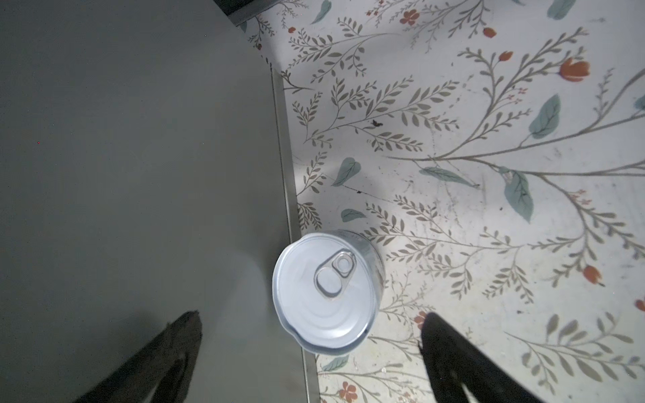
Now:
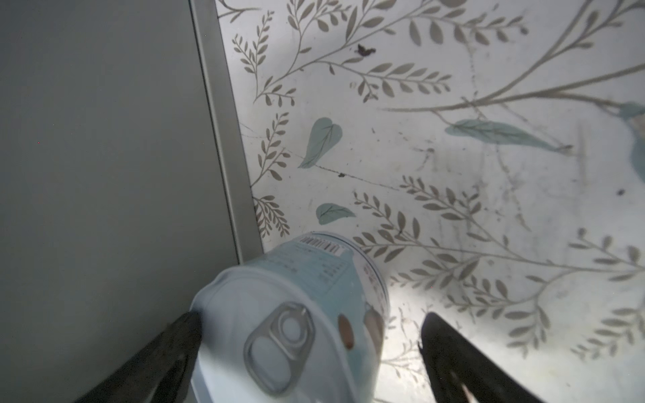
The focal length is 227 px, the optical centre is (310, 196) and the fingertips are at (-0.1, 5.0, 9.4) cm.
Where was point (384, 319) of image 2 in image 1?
[383, 280]
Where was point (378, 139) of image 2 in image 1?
[382, 172]
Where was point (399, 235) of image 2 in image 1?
[392, 229]
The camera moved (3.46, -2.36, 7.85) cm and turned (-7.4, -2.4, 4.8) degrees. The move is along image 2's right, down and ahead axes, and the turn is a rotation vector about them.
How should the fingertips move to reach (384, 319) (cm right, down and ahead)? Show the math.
Same point in image 1: (383, 280)
Lens distortion: small
With the camera's turn undone = (383, 280) rotated by (7.4, 2.4, -4.8) degrees = (396, 242)
Parallax in y = 242 - 319 = -77 px
Pixels from centre = 242 - 196 = 46 px
Depth = (focal length * move down - pixels from centre * move ahead) / parallax = (227 * (-2.36) - 46 * 7.85) / (-77) = (-535.72 - 361.1) / (-77) = -896.82 / (-77) = 11.6 cm
Right of the camera: about 3.8 cm
Down from the camera: about 5.9 cm
Offset = (right, down, depth) - fingertips = (3.8, 5.9, 11.6) - (-0.1, 5.0, 9.4) = (3.9, 0.9, 2.2) cm
Would the fingertips close on that exact spot? maybe
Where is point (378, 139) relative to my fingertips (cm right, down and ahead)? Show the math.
Same point in image 1: (382, 172)
Lens distortion: small
With the camera's turn undone = (382, 172) rotated by (7.4, 2.4, -4.8) degrees = (391, 135)
Parallax in x = 391 - 378 = 13 px
Pixels from centre = 391 - 310 = 81 px
Depth = (focal length * move right - pixels from centre * move ahead) / parallax = (227 * 3.46 - 81 * 7.85) / 13 = (785.42 - 635.85) / 13 = 149.57 / 13 = 11.5 cm
Right of the camera: about 3.4 cm
Down from the camera: about -2.7 cm
Offset = (right, down, depth) - fingertips = (3.4, -2.7, 11.5) - (-0.1, 5.0, 9.4) = (3.5, -7.7, 2.1) cm
Would the fingertips close on that exact spot? no
